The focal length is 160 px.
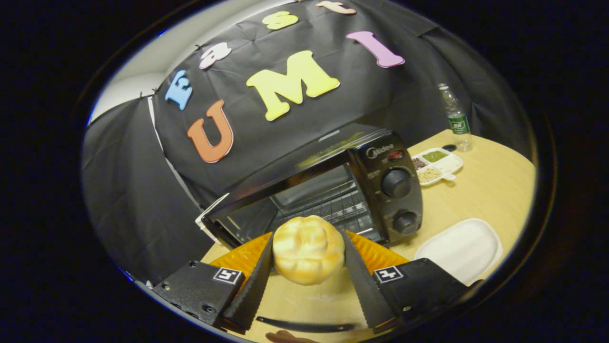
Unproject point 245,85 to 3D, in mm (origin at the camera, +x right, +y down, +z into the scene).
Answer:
(-278, -460, 550)

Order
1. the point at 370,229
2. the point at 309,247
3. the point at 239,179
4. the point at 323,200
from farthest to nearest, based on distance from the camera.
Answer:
the point at 239,179 > the point at 323,200 > the point at 370,229 > the point at 309,247

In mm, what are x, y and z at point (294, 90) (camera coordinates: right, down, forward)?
(-45, -388, 534)

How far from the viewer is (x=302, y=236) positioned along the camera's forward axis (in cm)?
11.6

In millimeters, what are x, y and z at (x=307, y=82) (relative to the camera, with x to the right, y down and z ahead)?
(5, -422, 516)

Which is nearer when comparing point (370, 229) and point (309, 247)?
point (309, 247)

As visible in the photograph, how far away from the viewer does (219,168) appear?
0.688 meters

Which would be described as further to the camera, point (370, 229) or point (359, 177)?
point (370, 229)

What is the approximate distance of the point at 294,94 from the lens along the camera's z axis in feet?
1.770

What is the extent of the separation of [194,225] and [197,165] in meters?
0.405

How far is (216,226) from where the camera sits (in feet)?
0.635

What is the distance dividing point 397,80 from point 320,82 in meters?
0.331

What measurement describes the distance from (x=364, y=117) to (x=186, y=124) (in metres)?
0.919

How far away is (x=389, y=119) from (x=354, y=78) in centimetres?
23.5

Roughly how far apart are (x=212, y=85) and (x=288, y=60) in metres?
0.417

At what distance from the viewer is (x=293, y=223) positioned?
129mm

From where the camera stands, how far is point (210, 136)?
638 millimetres

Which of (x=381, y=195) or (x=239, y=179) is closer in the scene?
(x=381, y=195)

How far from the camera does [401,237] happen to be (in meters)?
0.183

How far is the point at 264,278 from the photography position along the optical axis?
0.082 metres

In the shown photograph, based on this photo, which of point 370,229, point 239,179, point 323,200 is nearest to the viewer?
point 370,229

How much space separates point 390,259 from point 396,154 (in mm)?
116

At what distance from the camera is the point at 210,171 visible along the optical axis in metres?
0.700
